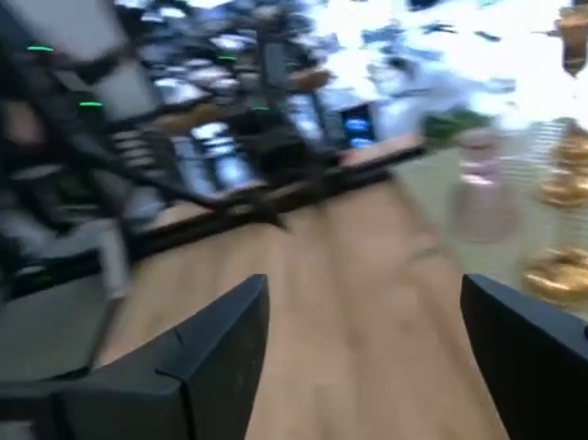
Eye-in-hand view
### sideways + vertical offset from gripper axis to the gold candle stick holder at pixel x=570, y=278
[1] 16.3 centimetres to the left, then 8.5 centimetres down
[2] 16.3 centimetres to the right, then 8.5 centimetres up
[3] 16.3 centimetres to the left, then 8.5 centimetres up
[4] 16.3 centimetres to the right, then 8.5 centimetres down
[4] 16.3 centimetres to the right, then 8.5 centimetres down

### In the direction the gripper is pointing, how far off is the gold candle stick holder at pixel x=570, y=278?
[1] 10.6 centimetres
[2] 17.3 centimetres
[2] 17.3 centimetres

